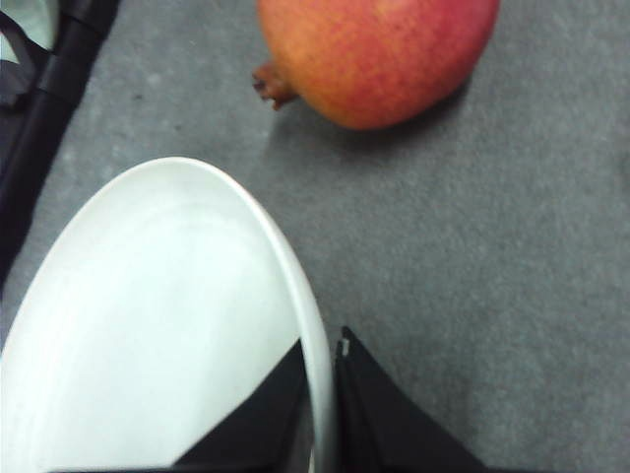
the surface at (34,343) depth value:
22.0 centimeters.
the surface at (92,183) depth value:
25.8 centimeters.
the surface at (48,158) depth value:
27.5 centimeters.
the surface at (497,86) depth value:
17.1 centimeters.
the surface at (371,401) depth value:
8.8 centimeters.
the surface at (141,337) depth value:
20.2 centimeters.
